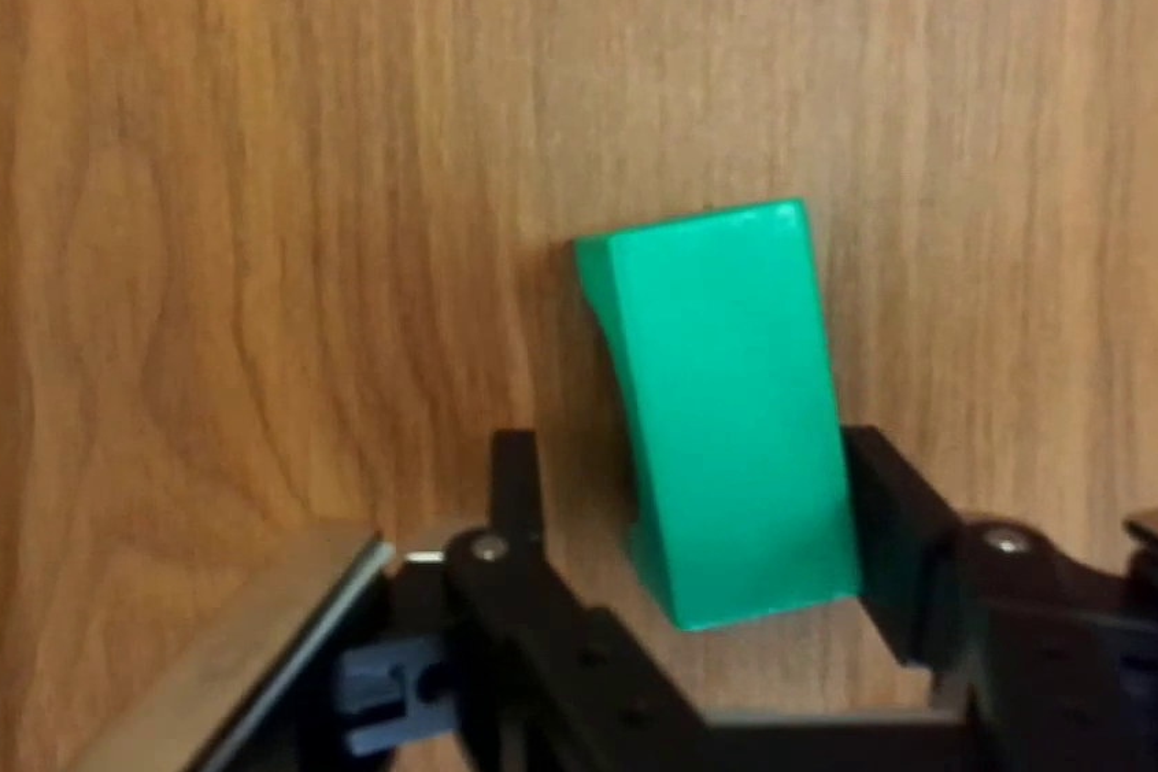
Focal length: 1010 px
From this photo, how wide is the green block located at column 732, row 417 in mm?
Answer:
33 millimetres.
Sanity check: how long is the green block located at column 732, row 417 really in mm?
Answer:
64 millimetres.
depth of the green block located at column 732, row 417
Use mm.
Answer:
157 millimetres.
